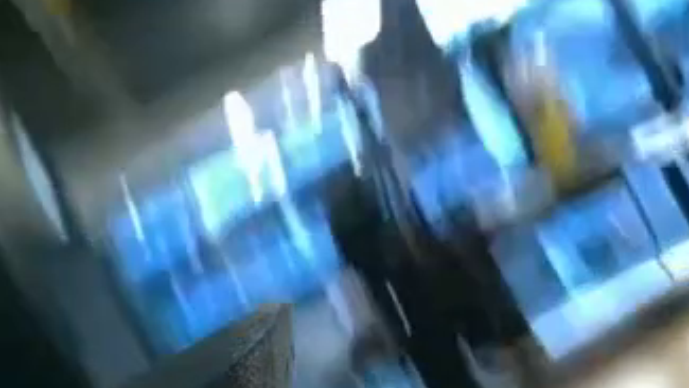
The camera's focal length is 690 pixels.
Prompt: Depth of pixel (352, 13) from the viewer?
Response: about 283.1 centimetres

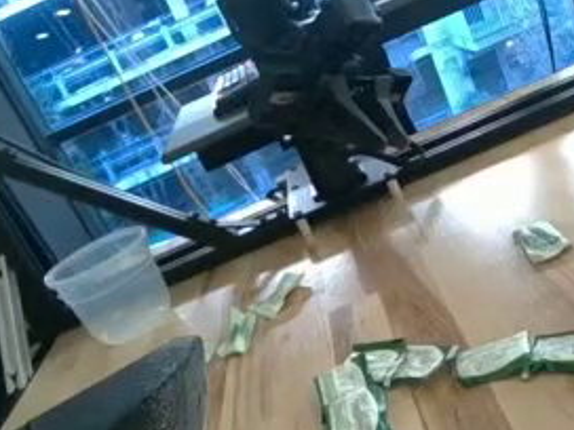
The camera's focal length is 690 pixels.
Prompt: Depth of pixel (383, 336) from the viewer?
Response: about 47.5 centimetres

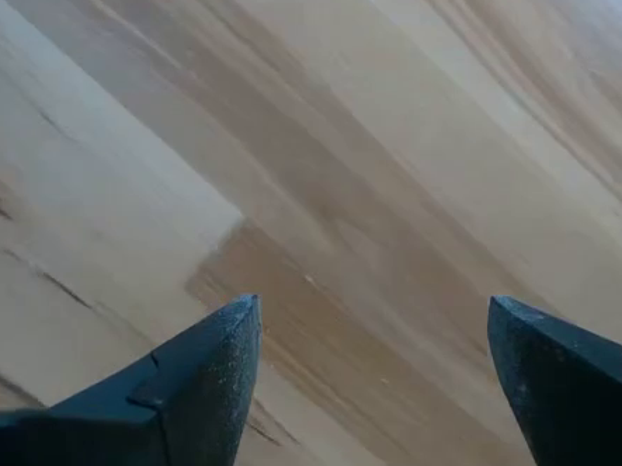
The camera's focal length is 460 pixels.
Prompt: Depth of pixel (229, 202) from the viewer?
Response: about 15.7 centimetres

